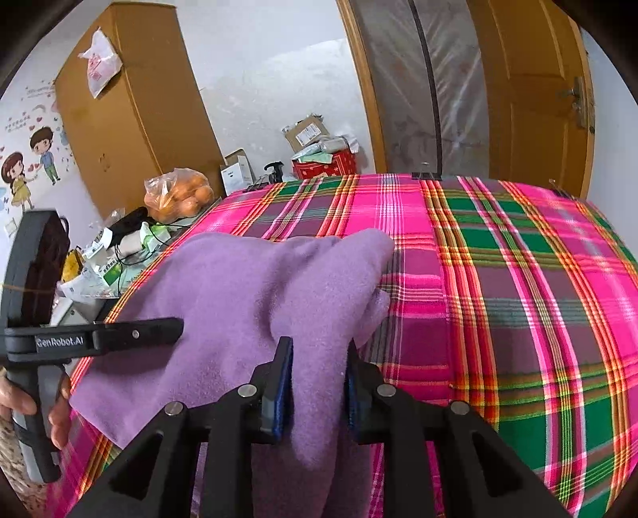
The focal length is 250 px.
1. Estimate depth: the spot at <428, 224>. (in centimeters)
24.3 cm.
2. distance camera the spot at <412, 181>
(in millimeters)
Its depth is about 338 mm.
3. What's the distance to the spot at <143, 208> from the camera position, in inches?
33.3 in.
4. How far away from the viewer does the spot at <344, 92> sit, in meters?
Around 1.014 m.
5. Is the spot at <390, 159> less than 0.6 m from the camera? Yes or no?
No
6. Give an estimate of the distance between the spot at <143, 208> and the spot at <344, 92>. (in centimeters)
Straight line: 115.0 cm.
